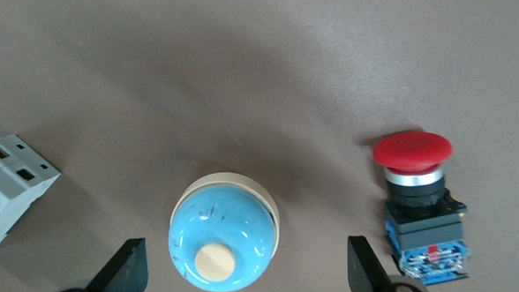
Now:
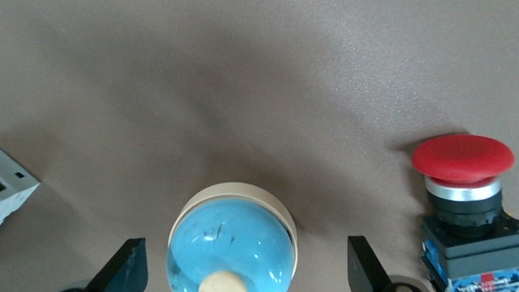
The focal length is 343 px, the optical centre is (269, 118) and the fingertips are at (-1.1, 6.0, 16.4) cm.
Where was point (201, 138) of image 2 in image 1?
[199, 133]
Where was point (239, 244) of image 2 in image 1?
[228, 222]
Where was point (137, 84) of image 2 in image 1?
[143, 87]
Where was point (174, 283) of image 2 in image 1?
[175, 255]
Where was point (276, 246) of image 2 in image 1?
[260, 226]
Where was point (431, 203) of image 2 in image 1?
[389, 189]
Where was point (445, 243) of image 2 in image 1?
[398, 221]
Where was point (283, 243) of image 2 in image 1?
[266, 224]
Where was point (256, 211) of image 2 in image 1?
[243, 196]
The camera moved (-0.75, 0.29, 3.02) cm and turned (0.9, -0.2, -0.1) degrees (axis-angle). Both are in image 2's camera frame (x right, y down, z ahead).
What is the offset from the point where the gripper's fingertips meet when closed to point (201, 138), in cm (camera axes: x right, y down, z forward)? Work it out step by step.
Same point in image 1: (199, 133)
Lens distortion: small
Without the rotation = (199, 133) rotated by (-0.9, 0.2, 0.1) degrees = (200, 138)
Shift in x = 200 − 201 = -1 px, too small to triangulate
Estimated depth ≈ 16.6 cm
Right of the camera = (x − centre x) × depth / focal length = (201 − 269) × 16.6 / 343 = -3.3 cm
Down from the camera = (y − centre y) × depth / focal length = (138 − 118) × 16.6 / 343 = 1.0 cm
Offset = (right, down, depth) − fingertips = (-3.3, 1.0, 16.6) − (-1.1, 6.0, 16.4) = (-2.2, -5.0, 0.2) cm
Between the fingers? no
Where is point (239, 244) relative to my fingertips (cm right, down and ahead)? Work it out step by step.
Same point in image 1: (228, 222)
Lens distortion: small
Without the rotation = (228, 222) rotated by (-0.9, 0.2, 0.1) degrees = (229, 228)
Shift in y = 228 − 244 = -16 px
Pixels from centre = 228 − 118 = 110 px
Depth = (focal length × move down − pixels from centre × move ahead) / shift = (343 × 0.29 − 110 × 3.02) / (-16) = (99.47 − 332.2) / (-16) = -232.73 / (-16) = 14.5 cm
Right of the camera = (x − centre x) × depth / focal length = (239 − 269) × 14.5 / 343 = -1.3 cm
Down from the camera = (y − centre y) × depth / focal length = (244 − 118) × 14.5 / 343 = 5.3 cm
Offset = (right, down, depth) − fingertips = (-1.3, 5.3, 14.5) − (-1.1, 6.0, 16.4) = (-0.2, -0.7, -1.9) cm
Between the fingers? yes
